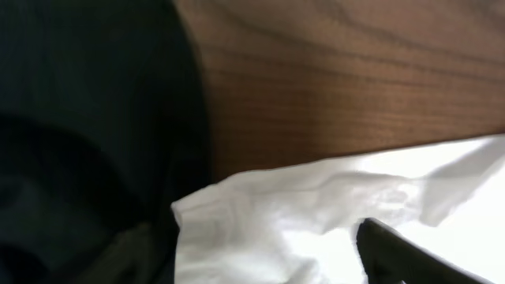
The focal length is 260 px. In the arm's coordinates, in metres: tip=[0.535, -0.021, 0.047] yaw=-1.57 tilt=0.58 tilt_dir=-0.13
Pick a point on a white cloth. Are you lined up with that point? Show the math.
White cloth: at (267, 223)
Going straight down, the gripper lands at: (245, 212)
Offset right in the image ≈ 0.013 m
Offset up in the image ≈ -0.006 m
Image right, in the arm's axes = (cos(yaw), sin(yaw)) = (cos(-1.57), sin(-1.57)) = (0.001, -1.000)
Image up, in the arm's axes = (-sin(yaw), cos(yaw)) = (1.000, 0.001)
Move = offset right × image right + offset up × image up = 0.013 × (0.001, -1.000) + (-0.006) × (1.000, 0.001) = (-0.006, -0.013) m
New position = tip + move = (0.535, -0.021) + (-0.006, -0.013) = (0.529, -0.034) m
Distance to move = √((-0.006)² + (-0.013)²) = 0.014 m
Lined up (within 0.02 m)? 0.014 < 0.02, so yes
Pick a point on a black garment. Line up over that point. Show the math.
Black garment: at (104, 131)
Going straight down, the gripper lands at: (245, 212)
Offset right in the image ≈ -0.072 m
Offset up in the image ≈ 0.042 m
Image right, in the arm's axes = (cos(yaw), sin(yaw)) = (cos(-1.57), sin(-1.57)) = (0.001, -1.000)
Image up, in the arm's axes = (-sin(yaw), cos(yaw)) = (1.000, 0.001)
Move = offset right × image right + offset up × image up = -0.072 × (0.001, -1.000) + 0.042 × (1.000, 0.001) = (0.042, 0.072) m
New position = tip + move = (0.535, -0.021) + (0.042, 0.072) = (0.577, 0.051) m
Distance to move = √(0.042² + 0.072²) = 0.083 m
Lined up before the move (within 0.02 m)? 0.083 ≥ 0.02, so no
